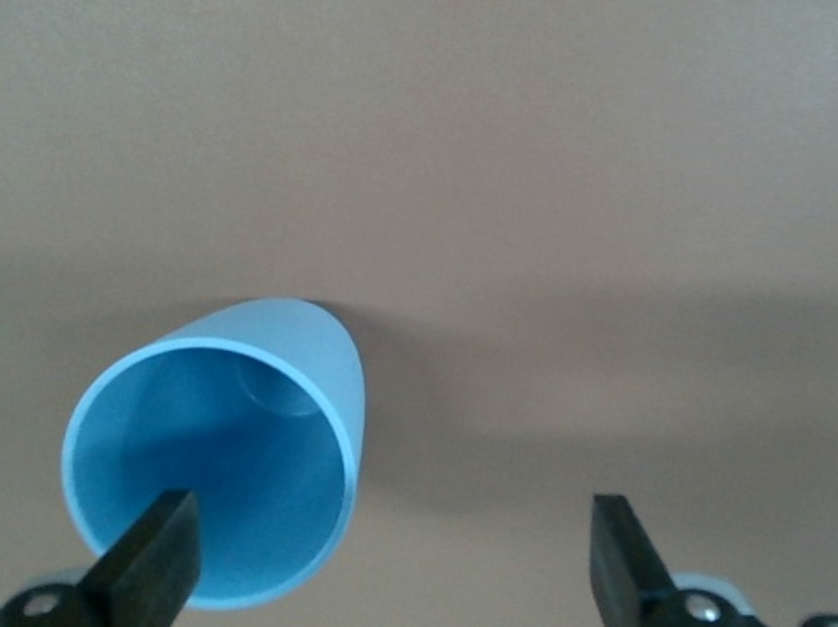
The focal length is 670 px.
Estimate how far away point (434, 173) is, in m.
0.269
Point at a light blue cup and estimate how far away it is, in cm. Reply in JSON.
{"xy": [239, 410], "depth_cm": 27.3}
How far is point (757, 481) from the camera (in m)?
0.289
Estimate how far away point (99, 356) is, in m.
0.283
